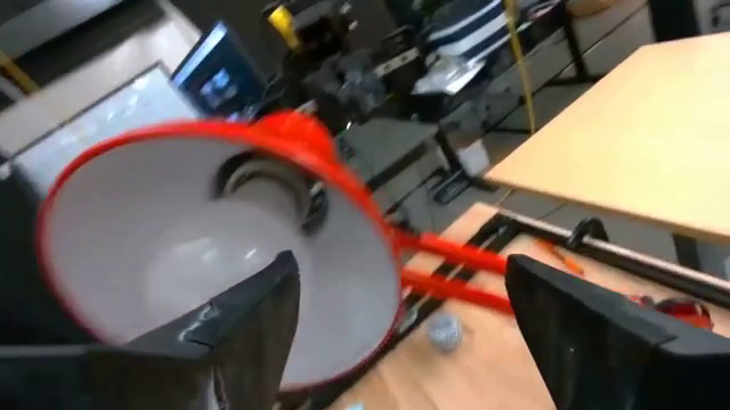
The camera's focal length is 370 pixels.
In the camera image, which side of the red lamp shade @ [218, 244] is the gripper on: left or right?
Options: right | left
right
Are the robot's fingers to the left of the socket @ [268, 183]?
Options: Yes | No
No
i'm wondering: would 1 cm forward take the fingertips past the socket @ [268, 183]?
Options: No | Yes
No
